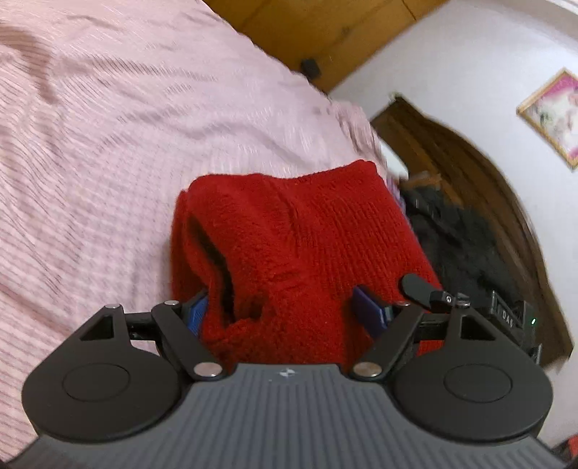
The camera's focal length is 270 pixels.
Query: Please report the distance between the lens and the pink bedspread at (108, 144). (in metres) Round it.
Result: 0.22 metres
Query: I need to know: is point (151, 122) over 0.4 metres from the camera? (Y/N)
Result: N
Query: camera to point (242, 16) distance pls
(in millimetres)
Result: 1842 millimetres
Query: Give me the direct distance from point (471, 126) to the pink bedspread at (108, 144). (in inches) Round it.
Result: 72 inches
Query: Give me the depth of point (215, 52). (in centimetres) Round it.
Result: 61 centimetres
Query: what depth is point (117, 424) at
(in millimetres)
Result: 35 millimetres
